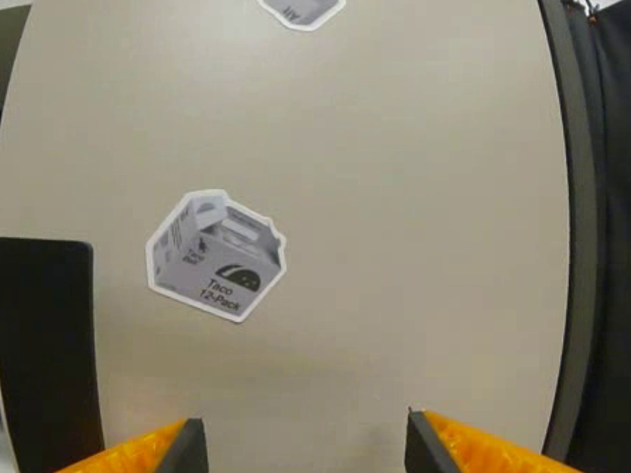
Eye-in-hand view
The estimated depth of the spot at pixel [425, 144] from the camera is 18 cm.
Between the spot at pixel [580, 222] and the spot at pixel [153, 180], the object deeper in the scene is the spot at pixel [580, 222].
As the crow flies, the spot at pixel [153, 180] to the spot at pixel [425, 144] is 11 cm.
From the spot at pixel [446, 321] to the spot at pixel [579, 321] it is 8 cm.
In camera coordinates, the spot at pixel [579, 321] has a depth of 19 cm.
